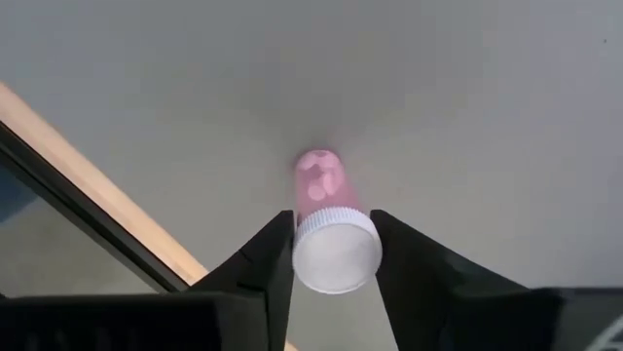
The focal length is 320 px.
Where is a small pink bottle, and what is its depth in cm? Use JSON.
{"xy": [338, 250], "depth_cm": 8.6}
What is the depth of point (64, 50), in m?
0.128
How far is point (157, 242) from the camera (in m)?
0.174
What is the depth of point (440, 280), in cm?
6.5
